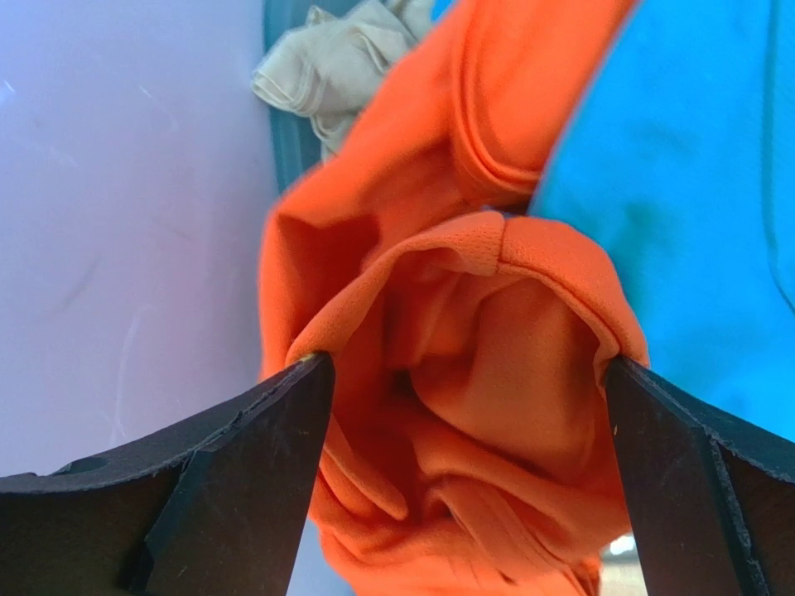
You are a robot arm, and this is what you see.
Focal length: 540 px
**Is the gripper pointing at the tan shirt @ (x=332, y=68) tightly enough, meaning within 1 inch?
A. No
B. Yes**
A.

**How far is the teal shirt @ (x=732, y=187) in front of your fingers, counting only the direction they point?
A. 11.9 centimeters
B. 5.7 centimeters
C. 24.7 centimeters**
B.

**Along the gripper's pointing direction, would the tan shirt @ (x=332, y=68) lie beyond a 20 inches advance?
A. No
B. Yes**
A.

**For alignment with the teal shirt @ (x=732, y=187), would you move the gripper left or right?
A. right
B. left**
A.

